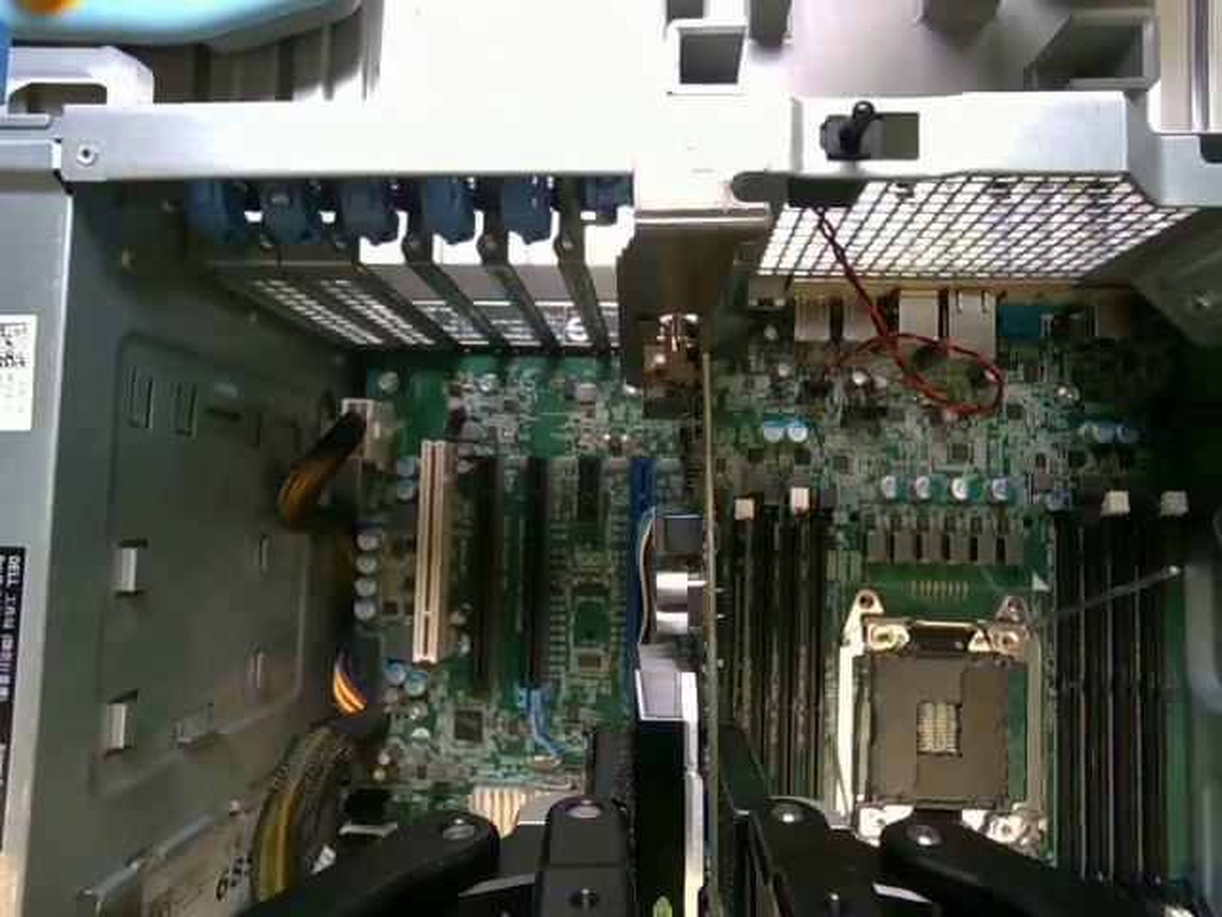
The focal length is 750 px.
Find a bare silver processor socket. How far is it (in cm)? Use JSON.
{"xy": [938, 717], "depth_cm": 28.5}
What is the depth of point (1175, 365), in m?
0.29
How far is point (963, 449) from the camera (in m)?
0.29
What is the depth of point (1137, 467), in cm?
28.6
